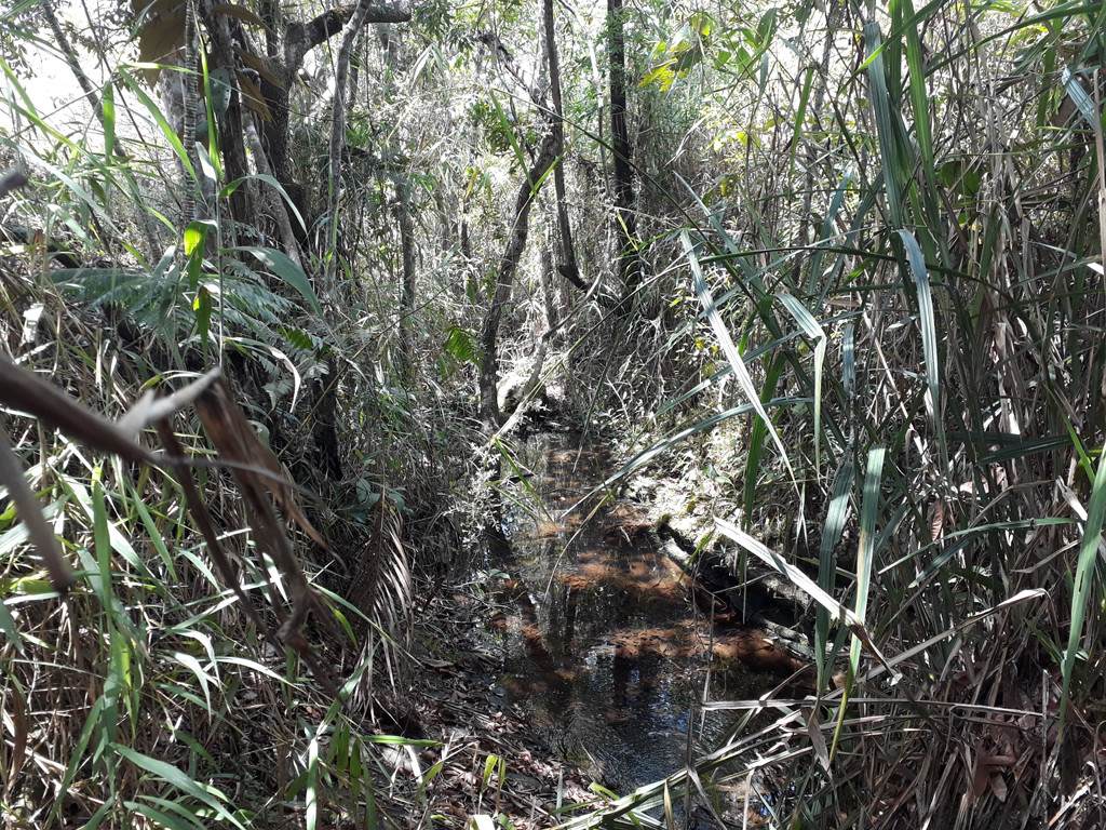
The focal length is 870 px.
<question>Check whether the distance from the camera to the green grass blade at (731, 350) exceeds 2.4m. True or false?</question>
<answer>false</answer>
<question>Is the brown dry leaf at (248, 452) nearer the camera than the spot at pixel (80, 647), or is it the reverse?</question>
<answer>the brown dry leaf at (248, 452)</answer>
<question>In this picture, how far from the camera is the broad green leaf at (283, 270) in metres?</question>
<answer>around 2.18m</answer>
<question>How far into the scene is the spot at pixel (1024, 386), counting from the camera in metres?</question>
<answer>around 2.24m</answer>
<question>what depth is the spot at pixel (1102, 41) at
Measure in metres.</question>
<answer>around 2.08m</answer>
<question>Report the depth value at the spot at pixel (1010, 575). Measure in metres.</question>
<answer>around 2.29m</answer>
<question>How far does the brown dry leaf at (248, 452) sit from the green grass blade at (731, 350) in metres?</question>
<answer>around 1.18m</answer>
